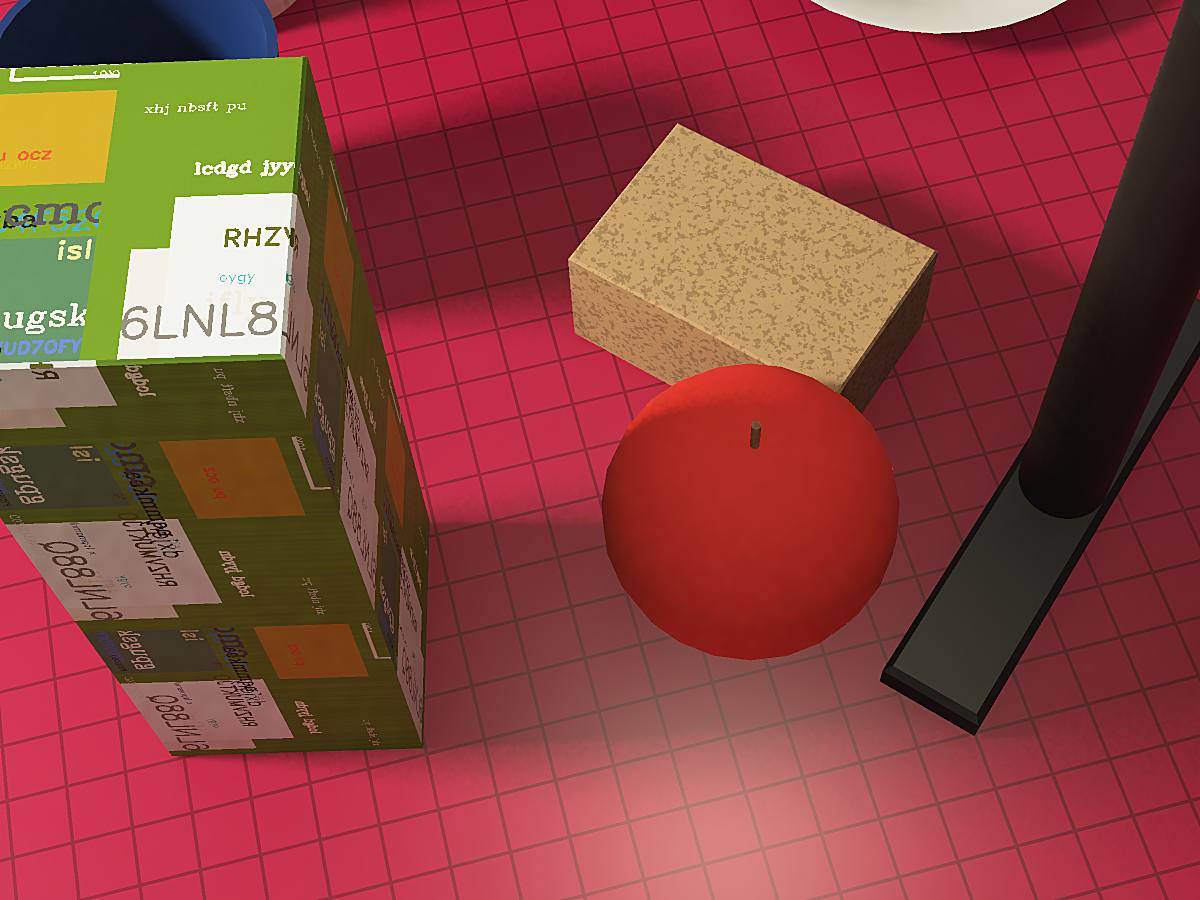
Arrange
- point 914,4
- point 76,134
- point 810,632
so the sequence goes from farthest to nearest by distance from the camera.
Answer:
point 914,4 → point 810,632 → point 76,134

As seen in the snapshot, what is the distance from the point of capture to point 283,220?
340 mm

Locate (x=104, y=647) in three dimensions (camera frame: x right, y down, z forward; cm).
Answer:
(-12.1, 4.8, 44.0)

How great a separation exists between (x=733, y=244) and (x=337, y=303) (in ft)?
0.591

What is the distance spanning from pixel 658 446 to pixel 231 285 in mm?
166

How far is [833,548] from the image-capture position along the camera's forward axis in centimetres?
46.4

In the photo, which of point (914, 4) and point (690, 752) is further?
point (914, 4)

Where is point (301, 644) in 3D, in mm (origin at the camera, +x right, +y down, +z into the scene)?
(-73, 47, 440)

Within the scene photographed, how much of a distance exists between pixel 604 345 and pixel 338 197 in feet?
0.606

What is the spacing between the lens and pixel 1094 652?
514mm

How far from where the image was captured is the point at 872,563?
47.5 centimetres

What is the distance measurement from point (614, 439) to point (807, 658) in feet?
0.300

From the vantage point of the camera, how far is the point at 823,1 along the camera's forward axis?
0.612 m

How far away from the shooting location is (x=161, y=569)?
1.319 ft

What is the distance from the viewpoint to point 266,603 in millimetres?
419

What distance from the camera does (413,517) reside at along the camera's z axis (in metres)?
0.503

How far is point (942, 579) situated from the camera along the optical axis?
1.691 ft

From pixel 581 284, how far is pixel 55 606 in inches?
7.19

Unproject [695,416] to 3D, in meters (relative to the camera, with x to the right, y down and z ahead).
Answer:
(0.025, -0.009, 0.473)

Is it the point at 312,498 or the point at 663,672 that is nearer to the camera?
the point at 312,498

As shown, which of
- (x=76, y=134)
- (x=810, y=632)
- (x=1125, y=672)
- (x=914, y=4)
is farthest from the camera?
(x=914, y=4)

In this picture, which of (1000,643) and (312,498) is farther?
(1000,643)

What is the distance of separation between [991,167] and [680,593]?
214 millimetres
